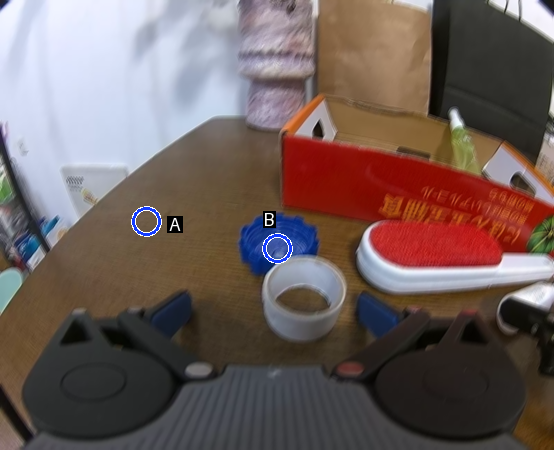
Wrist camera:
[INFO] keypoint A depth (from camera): 22.3 cm
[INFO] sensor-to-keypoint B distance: 17.8 cm
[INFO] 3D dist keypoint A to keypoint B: 13.3 cm
